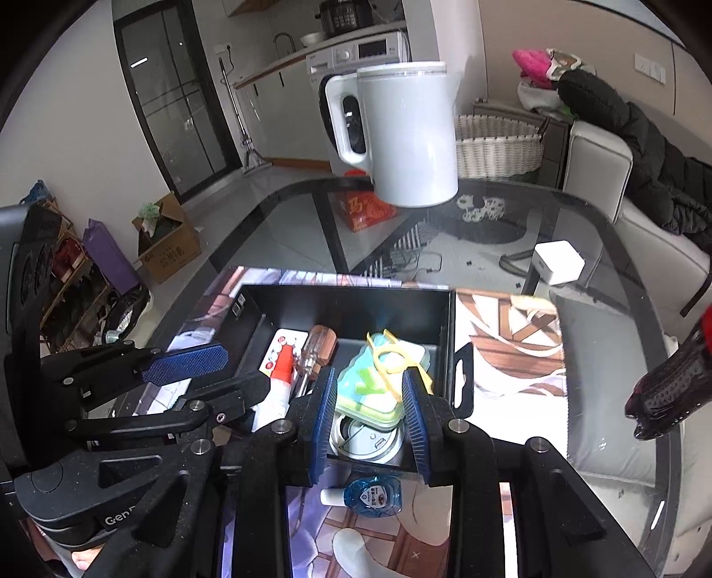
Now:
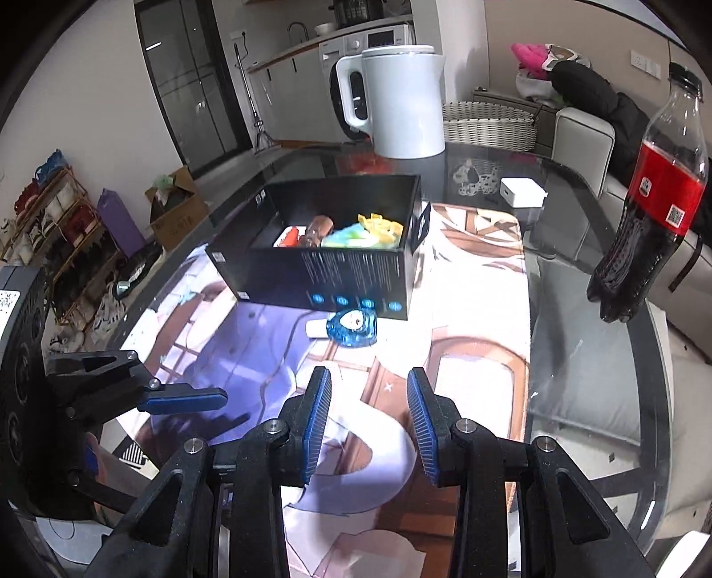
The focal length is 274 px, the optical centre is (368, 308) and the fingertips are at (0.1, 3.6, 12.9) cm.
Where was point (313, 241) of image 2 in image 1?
[312, 370]
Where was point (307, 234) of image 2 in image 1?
[305, 359]
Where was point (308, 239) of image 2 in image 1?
[307, 368]
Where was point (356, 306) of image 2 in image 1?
[377, 476]
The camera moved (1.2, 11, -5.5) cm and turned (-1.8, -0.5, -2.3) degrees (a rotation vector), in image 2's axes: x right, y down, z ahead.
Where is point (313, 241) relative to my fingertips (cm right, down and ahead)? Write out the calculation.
Same point in image 1: (312, 370)
Lens distortion: small
Corrected for the turn = (312, 370) rotated by (1.8, 0.5, 2.3) degrees = (313, 359)
Shift in y = 359 - 241 = 118 px
Pixels from centre = 359 - 308 = 51 px
Depth = (focal length · move down - pixels from centre · move ahead) / shift = (274 · 11 - 51 · (-5.5)) / 118 = (3014 - (-280.5)) / 118 = 3294.5 / 118 = 27.9 cm
Right of the camera ≈ -5.8 cm
Down from the camera ≈ -7.1 cm
Offset = (right, down, depth) - fingertips = (-5.8, -7.1, 27.9) - (0.1, 3.6, 12.9) = (-5.9, -10.7, 15.0) cm
Between the fingers? no
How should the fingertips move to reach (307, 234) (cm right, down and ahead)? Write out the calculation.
Same point in image 1: (305, 359)
Lens distortion: small
Corrected for the turn = (305, 359) rotated by (1.8, 0.5, 2.3) degrees = (306, 348)
Shift in y = 348 - 234 = 114 px
Pixels from centre = 348 - 308 = 40 px
Depth = (focal length · move down - pixels from centre · move ahead) / shift = (274 · 11 - 40 · (-5.5)) / 114 = (3014 - (-220)) / 114 = 3234 / 114 = 28.4 cm
Right of the camera ≈ -6.6 cm
Down from the camera ≈ -8.0 cm
Offset = (right, down, depth) - fingertips = (-6.6, -8.0, 28.4) - (0.1, 3.6, 12.9) = (-6.7, -11.6, 15.5) cm
Between the fingers? no
